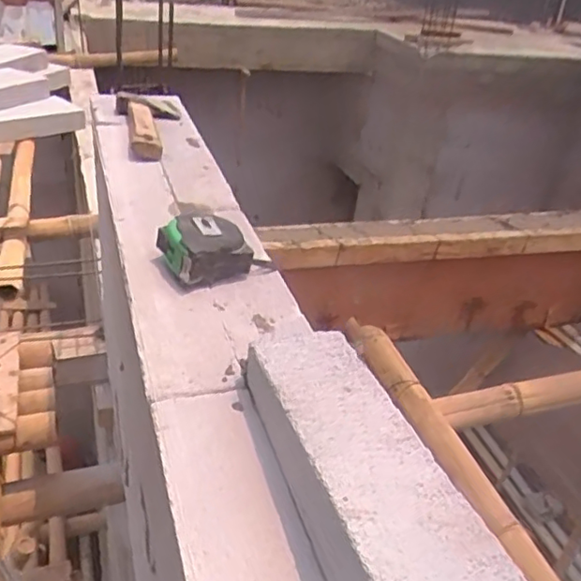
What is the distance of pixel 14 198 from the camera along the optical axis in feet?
5.89

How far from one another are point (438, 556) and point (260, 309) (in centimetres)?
30.3

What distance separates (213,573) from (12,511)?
2.631 feet

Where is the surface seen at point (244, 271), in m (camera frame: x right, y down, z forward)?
(-0.045, -0.019, 0.600)

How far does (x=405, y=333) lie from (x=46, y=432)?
96.6 cm

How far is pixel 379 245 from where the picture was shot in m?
1.55

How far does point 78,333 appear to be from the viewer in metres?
1.41

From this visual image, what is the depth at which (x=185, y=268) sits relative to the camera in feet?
1.82

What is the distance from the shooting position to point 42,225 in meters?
1.80

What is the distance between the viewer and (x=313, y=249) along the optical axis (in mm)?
1545

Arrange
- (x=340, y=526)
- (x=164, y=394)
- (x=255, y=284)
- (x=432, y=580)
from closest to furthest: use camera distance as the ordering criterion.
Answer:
(x=432, y=580) < (x=340, y=526) < (x=164, y=394) < (x=255, y=284)

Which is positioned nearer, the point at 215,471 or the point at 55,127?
the point at 215,471

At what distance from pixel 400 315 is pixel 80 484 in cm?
90.4

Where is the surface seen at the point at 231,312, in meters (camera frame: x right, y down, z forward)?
(-0.053, 0.020, 0.552)

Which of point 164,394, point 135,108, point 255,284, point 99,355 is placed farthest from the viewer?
point 99,355

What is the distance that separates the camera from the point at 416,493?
32.8 centimetres

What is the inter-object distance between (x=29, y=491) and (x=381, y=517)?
876 millimetres

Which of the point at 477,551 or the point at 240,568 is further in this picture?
the point at 240,568

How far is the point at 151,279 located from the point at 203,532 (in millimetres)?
280

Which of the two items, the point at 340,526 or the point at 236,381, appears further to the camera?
the point at 236,381

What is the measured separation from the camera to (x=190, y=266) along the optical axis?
55.5cm

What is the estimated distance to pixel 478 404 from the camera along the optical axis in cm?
136.1

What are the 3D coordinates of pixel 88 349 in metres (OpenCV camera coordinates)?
(-0.469, 0.136, 1.426)
